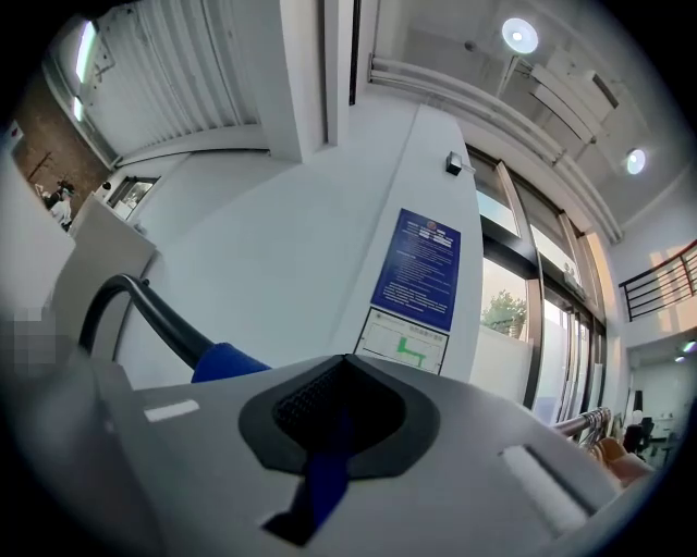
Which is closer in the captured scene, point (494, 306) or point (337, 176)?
point (337, 176)

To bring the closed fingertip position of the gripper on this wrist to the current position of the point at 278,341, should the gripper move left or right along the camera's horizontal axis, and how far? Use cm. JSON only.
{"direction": "left", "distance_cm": 22.0}

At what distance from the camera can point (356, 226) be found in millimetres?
666

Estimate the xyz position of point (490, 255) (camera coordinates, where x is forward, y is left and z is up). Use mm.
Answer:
(1070, -1150, 164)

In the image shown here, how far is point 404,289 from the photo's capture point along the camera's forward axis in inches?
21.65

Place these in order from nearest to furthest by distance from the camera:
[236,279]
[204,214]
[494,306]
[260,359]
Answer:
[260,359] → [236,279] → [204,214] → [494,306]

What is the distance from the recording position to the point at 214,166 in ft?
2.810

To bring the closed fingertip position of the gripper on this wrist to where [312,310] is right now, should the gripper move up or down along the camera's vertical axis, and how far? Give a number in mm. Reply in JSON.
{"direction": "down", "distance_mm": 65}

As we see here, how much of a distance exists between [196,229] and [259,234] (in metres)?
0.406

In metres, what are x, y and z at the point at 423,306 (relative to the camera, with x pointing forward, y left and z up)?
(0.531, -0.261, -0.106)

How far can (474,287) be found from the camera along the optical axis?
0.568 metres

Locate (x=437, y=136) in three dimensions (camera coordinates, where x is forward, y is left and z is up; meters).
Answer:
(1.059, -0.776, 1.199)

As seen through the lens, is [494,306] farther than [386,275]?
Yes

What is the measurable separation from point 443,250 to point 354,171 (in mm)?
618

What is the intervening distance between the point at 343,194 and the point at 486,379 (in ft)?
4.408

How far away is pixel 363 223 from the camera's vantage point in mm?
673

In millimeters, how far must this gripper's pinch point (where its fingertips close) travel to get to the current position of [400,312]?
459

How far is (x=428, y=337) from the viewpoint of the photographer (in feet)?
1.623

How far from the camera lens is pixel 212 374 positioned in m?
0.088

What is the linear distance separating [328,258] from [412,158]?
0.869 meters

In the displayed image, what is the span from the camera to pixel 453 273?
58.1cm

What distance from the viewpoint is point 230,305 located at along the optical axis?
0.532 m

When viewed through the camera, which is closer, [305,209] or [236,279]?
[236,279]

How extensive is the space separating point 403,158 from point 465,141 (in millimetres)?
2193

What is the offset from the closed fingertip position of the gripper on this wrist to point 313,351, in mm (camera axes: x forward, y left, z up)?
(382, 101, -190)

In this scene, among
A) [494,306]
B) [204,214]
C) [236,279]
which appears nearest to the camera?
[236,279]

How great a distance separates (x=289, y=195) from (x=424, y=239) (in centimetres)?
65.3
